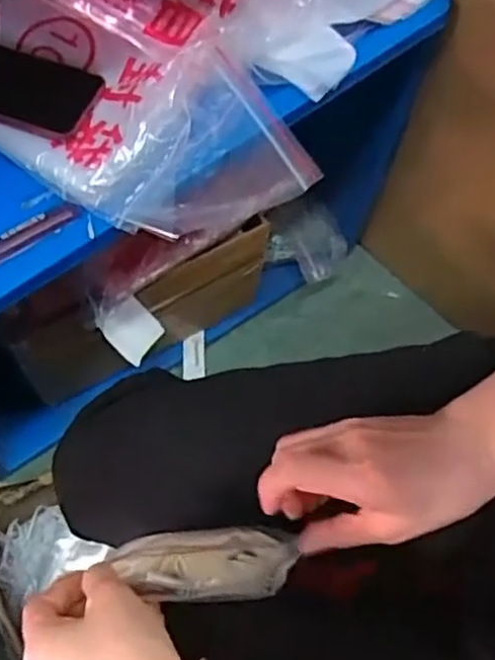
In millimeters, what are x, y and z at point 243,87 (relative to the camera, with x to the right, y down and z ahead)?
(-6, -204, 577)

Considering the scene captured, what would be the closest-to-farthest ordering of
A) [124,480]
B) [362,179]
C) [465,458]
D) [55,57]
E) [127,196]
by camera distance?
[465,458], [124,480], [127,196], [55,57], [362,179]

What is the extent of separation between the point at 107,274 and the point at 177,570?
0.381 metres

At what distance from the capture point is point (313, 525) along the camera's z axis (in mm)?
429

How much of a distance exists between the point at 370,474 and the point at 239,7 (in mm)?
429

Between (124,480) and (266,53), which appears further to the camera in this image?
(266,53)

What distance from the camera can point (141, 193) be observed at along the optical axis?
0.534 m

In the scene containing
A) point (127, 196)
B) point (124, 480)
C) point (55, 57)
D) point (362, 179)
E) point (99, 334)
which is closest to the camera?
point (124, 480)

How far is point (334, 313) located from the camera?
103.6cm

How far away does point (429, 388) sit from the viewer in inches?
21.09

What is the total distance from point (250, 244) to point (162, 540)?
0.462 meters

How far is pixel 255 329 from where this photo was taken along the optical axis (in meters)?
0.989

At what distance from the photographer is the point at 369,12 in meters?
0.646

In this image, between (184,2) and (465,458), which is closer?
(465,458)

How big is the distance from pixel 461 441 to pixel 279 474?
10.4 centimetres

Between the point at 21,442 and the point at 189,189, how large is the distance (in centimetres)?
49.4

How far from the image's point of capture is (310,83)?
2.016 feet

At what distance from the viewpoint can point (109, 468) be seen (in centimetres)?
47.8

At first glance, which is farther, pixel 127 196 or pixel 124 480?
pixel 127 196

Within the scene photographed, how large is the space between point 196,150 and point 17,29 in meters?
0.215

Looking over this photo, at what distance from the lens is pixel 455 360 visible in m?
0.551

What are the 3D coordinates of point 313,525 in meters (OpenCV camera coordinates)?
(0.038, 0.120, 0.429)

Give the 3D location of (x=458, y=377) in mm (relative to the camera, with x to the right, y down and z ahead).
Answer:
(153, 35, 541)
